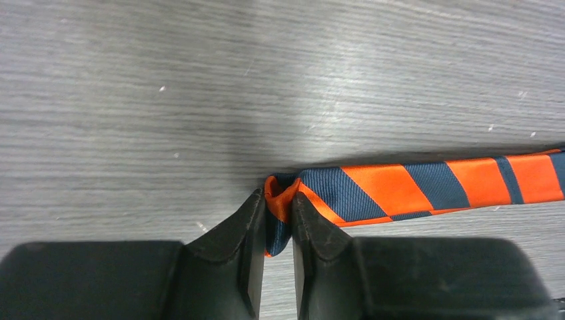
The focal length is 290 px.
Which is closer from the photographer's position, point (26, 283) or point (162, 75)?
point (26, 283)

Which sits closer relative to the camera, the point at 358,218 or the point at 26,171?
the point at 26,171

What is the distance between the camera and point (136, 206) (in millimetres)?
138

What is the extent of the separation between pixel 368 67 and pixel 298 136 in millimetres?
45

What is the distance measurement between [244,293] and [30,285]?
3.9cm

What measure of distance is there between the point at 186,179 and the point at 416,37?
0.124 metres

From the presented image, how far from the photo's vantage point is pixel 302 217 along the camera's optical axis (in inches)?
4.08

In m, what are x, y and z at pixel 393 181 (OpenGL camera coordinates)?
(0.061, -0.011, -0.158)

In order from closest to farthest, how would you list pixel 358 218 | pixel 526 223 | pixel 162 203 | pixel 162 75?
pixel 162 75
pixel 162 203
pixel 358 218
pixel 526 223

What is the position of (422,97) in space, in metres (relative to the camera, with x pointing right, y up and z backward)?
(0.070, 0.032, -0.144)

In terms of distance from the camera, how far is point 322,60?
124 millimetres

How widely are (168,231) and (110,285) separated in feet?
0.413

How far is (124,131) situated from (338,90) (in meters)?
0.095

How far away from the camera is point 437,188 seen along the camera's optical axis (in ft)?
0.546

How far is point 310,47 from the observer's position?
0.120 m

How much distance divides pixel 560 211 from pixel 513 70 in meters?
0.144

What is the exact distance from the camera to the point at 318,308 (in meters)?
0.060

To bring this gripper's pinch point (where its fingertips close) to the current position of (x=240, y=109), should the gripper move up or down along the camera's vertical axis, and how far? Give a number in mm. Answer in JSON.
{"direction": "up", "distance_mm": 41}

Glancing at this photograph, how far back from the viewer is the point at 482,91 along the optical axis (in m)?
0.150

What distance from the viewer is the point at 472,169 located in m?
0.166

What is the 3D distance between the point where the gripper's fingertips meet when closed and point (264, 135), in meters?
0.034

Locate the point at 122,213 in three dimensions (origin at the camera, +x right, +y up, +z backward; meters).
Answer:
(-0.077, -0.025, -0.138)

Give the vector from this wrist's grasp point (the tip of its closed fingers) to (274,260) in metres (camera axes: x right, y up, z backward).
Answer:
(-0.003, -0.042, -0.027)

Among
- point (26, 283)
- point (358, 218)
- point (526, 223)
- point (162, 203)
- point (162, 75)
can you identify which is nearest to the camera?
point (26, 283)

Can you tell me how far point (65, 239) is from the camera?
138mm

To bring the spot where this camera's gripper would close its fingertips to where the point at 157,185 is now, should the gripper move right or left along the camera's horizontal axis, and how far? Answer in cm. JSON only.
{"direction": "left", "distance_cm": 5.6}

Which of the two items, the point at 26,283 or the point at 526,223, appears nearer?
the point at 26,283
